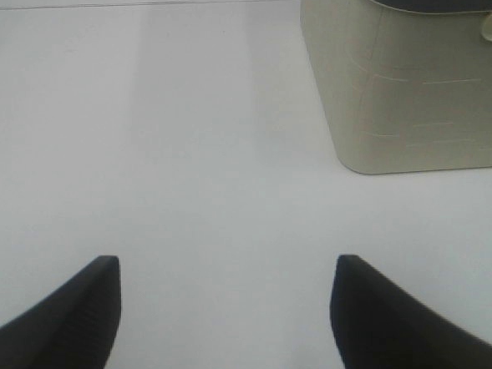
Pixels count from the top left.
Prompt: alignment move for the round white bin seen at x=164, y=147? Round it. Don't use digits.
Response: Not found

Prompt: pointing at the beige bin seen at x=401, y=91: required horizontal and vertical move
Round it. Don't use digits.
Response: Fifteen centimetres to the right and one centimetre up

